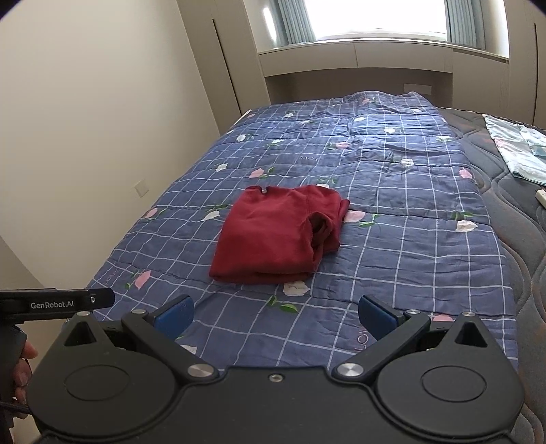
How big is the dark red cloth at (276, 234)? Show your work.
Real span ≈ 22.9 cm
Edge pixels: (220, 235), (339, 234)
Apparent span = √((339 - 220)² + (235 - 234)²) = 119 px
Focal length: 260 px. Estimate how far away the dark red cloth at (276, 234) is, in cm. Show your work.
Depth = focal length · real span / apparent span = 260 · 22.9 / 119 = 50.0 cm
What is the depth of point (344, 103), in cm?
113.3
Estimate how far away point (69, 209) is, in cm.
100.3
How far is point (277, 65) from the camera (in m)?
1.57
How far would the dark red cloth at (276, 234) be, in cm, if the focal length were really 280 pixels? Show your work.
Depth = focal length · real span / apparent span = 280 · 22.9 / 119 = 53.9 cm
